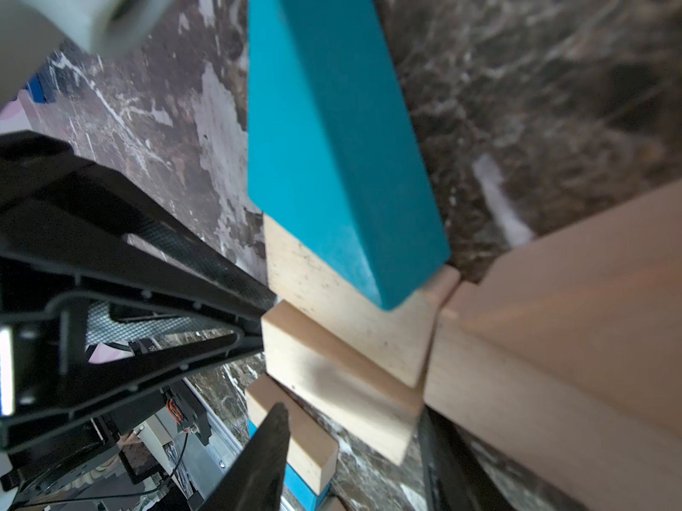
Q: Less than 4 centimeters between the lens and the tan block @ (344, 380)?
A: no
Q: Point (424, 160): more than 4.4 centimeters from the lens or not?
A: yes
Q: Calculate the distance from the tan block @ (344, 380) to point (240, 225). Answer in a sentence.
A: From the tan block @ (344, 380) to point (240, 225) it is 8.2 centimeters.
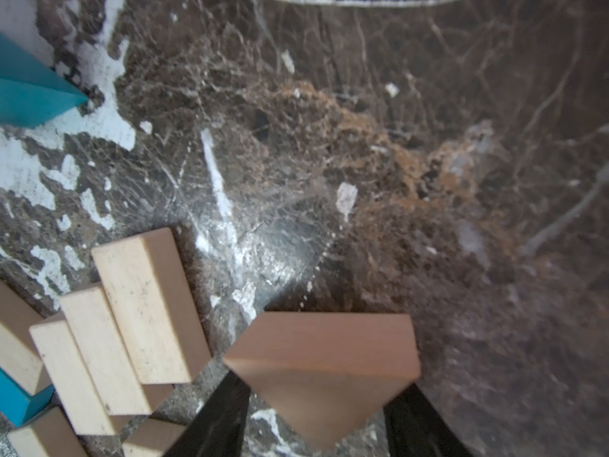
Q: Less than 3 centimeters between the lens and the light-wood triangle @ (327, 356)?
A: no
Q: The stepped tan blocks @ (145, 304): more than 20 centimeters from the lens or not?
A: no
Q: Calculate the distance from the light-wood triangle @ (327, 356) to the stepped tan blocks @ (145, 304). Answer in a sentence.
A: From the light-wood triangle @ (327, 356) to the stepped tan blocks @ (145, 304) it is 7.7 centimeters.
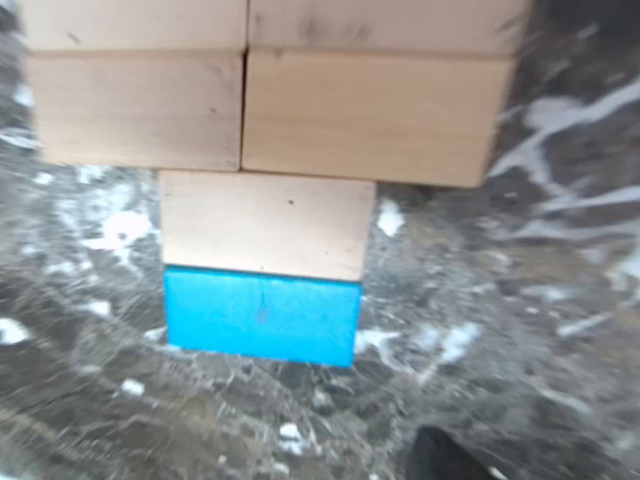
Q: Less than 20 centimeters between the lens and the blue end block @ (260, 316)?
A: yes
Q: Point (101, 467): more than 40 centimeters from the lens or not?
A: no
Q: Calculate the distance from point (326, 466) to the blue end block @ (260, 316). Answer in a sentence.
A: From point (326, 466) to the blue end block @ (260, 316) it is 8.4 centimeters.
